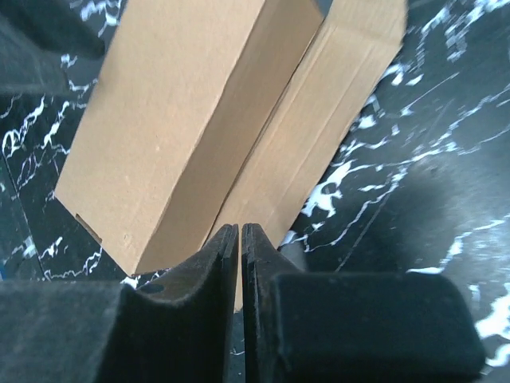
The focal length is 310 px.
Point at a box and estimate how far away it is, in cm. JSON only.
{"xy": [195, 75], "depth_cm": 15.8}
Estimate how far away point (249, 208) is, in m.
0.20
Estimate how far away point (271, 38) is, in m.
0.16
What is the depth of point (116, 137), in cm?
18.3
